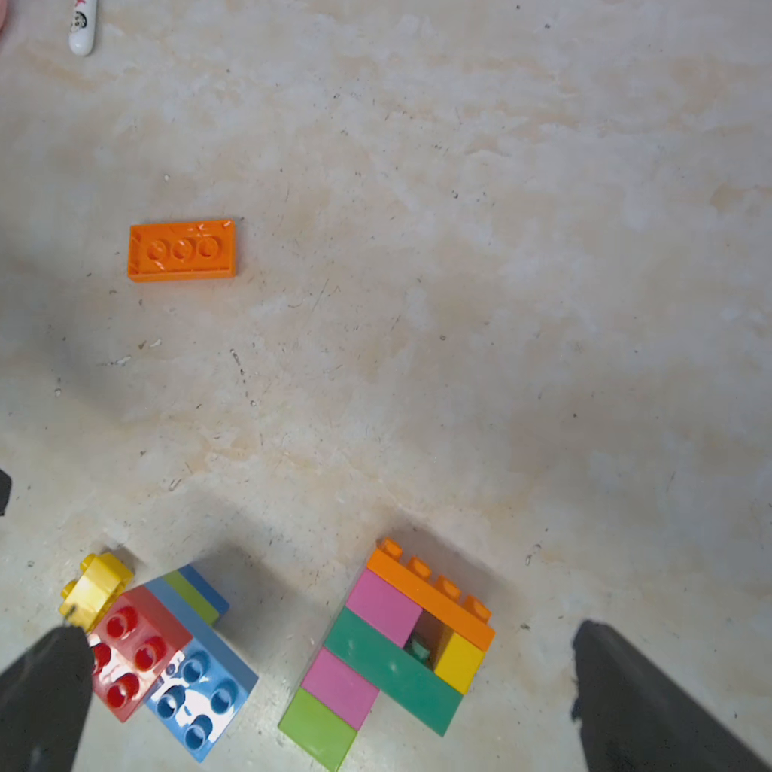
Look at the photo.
If the screen darkens row by row starting at the top, which of the orange brick near [170, 250] or the yellow brick near [460, 657] goes dark first?
1: the orange brick 2: the yellow brick
1
The orange brick near [170, 250] would end up on which side, left or right, if the picture were turned through 360°?
1: left 2: right
1
Seen from the camera, which direction should I sweep my arm to get from the orange brick near [170, 250] over to the yellow brick near [460, 657]: left or right?
1: right 2: left
1
In a top-to-bottom list of what's in the photo, would the yellow brick near [460, 657] be placed after the orange brick near [170, 250]?
1: no 2: yes
2
Gripper yanks the yellow brick near [460, 657] sideways, camera view: which way does it go, right or left?
1: right 2: left
2
